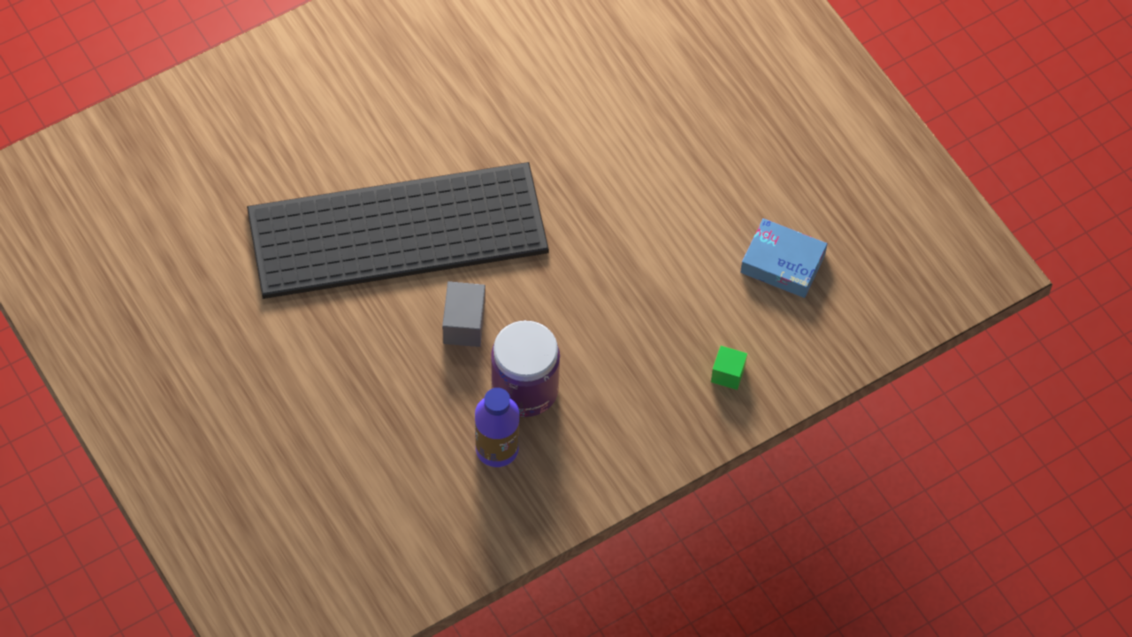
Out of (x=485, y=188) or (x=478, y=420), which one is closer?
(x=478, y=420)

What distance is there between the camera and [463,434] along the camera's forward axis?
3.548 metres

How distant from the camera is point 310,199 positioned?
3689 millimetres

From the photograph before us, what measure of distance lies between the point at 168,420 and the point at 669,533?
99.1 cm

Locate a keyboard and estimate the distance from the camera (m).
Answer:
(396, 230), 3.666 m

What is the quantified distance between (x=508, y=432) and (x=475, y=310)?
0.629ft

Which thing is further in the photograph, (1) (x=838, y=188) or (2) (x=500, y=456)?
(1) (x=838, y=188)

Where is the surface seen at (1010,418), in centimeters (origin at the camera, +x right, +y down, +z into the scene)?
(66.0, 14.8, 439.8)

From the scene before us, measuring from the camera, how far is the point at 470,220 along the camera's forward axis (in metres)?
3.675

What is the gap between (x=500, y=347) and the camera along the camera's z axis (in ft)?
11.446

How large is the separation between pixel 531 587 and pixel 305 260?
0.806 metres

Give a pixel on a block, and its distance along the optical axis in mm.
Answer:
[463, 314], 3577 mm

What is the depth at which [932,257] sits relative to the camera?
3683mm

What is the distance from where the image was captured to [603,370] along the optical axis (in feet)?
11.795

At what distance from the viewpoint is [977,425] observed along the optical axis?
439.0 centimetres

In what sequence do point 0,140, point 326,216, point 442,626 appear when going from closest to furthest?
point 442,626, point 326,216, point 0,140

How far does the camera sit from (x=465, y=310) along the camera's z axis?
140.93 inches

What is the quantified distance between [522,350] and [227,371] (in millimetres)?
372

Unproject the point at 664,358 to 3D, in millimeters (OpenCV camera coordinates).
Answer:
(120, 49, 3605)
